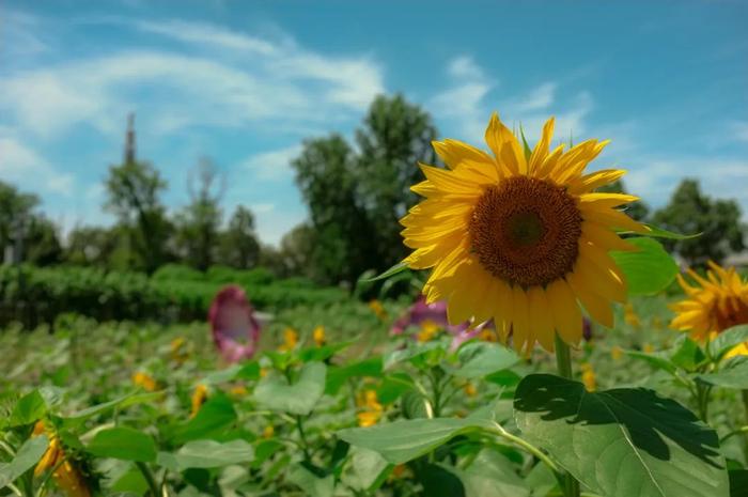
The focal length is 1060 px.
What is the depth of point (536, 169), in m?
1.079
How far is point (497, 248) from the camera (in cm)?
110.2
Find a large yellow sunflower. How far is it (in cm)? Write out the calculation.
Location: (520, 235)
Edges: (418, 184), (625, 293)
Span in pixels = √((625 - 418)² + (293 - 184)²) = 234 px
Real span ≈ 24.0 cm
Distance = focal length × real span / span in pixels = 1060 × 24.0 / 234 = 108.7 cm
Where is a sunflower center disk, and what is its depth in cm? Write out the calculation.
Location: (526, 231)
Edges: (474, 208), (577, 254)
Span in pixels = √((577 - 474)² + (254 - 208)²) = 113 px
Real span ≈ 11.6 cm
Distance = focal length × real span / span in pixels = 1060 × 11.6 / 113 = 108.8 cm
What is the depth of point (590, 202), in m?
1.064
